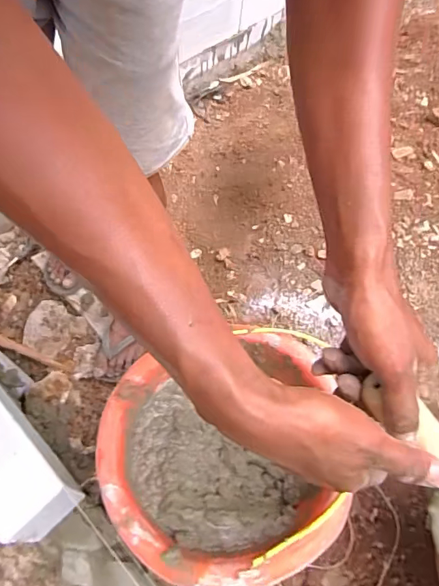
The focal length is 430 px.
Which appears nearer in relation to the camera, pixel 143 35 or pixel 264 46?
pixel 143 35

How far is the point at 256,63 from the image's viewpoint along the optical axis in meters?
1.451

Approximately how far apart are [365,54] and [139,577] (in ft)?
2.701

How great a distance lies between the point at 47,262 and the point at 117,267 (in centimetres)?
90.8

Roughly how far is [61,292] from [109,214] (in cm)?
88.3

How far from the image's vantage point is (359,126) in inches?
11.69

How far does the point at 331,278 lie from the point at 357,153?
94mm

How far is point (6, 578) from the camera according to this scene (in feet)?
2.511

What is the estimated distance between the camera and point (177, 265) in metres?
0.252

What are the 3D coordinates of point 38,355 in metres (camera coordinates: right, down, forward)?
(-0.420, 0.143, 1.008)

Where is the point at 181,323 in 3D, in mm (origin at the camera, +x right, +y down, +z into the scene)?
(-22, 17, 244)

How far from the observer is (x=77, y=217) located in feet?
0.734

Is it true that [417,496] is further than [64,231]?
Yes

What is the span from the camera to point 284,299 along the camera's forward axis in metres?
0.850

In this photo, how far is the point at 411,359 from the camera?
30.8 centimetres

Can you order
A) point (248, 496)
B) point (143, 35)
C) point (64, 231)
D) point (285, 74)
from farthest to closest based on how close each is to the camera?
point (285, 74), point (248, 496), point (143, 35), point (64, 231)

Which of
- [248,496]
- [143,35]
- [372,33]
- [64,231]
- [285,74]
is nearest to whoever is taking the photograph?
[64,231]

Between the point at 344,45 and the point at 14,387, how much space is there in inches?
34.67

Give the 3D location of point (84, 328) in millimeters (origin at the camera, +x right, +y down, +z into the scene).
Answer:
(-320, 83, 1029)

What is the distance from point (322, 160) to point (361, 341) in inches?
5.24

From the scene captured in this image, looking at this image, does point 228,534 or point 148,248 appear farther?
point 228,534

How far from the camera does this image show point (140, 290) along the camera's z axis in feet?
0.780

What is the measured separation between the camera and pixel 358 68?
0.290 meters
